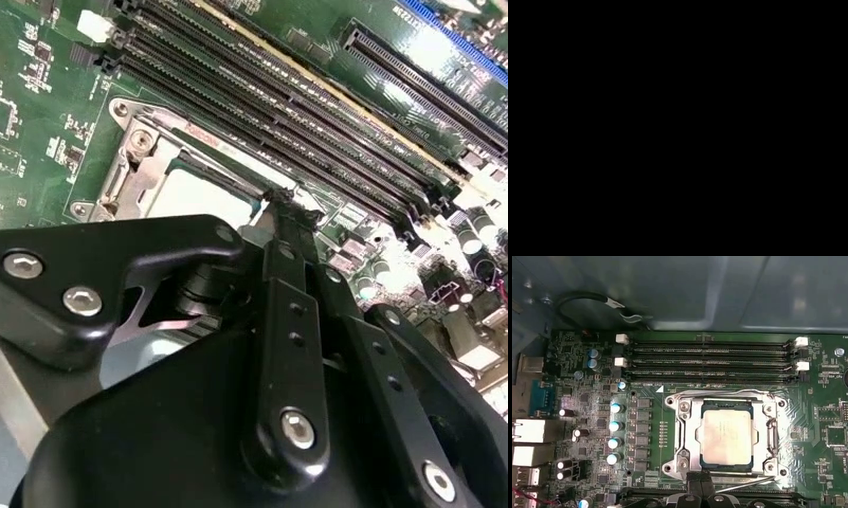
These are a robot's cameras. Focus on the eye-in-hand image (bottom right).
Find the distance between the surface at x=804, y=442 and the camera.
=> 18.9 cm
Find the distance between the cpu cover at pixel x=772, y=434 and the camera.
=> 18.6 cm
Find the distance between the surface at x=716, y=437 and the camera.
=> 18.5 cm
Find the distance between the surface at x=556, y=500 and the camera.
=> 17.2 cm
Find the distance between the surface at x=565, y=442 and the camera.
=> 19.7 cm
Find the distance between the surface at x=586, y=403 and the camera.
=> 20.2 cm
